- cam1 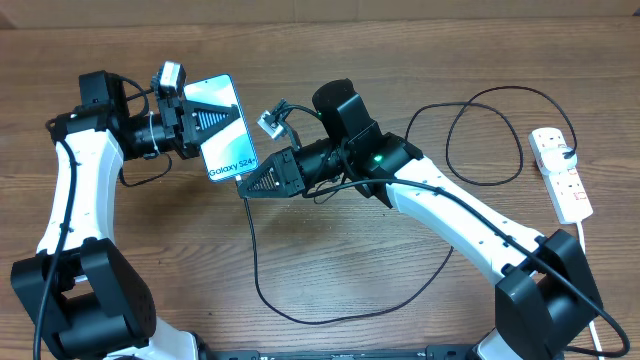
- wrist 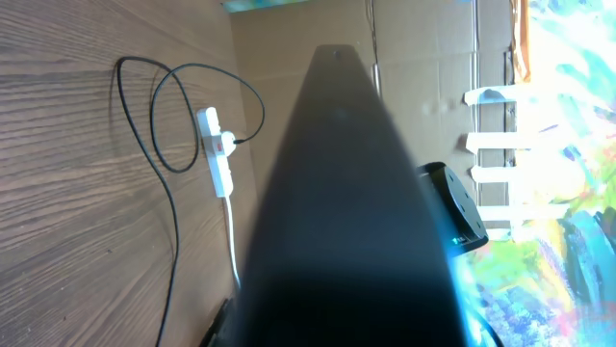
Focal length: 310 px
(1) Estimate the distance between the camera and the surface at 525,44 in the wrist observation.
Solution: about 93.7 cm
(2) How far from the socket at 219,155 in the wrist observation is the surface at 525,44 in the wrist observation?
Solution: about 95.2 cm
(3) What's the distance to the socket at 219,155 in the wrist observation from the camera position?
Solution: about 70.9 cm
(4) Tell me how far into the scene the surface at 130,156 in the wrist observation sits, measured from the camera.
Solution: about 44.0 cm
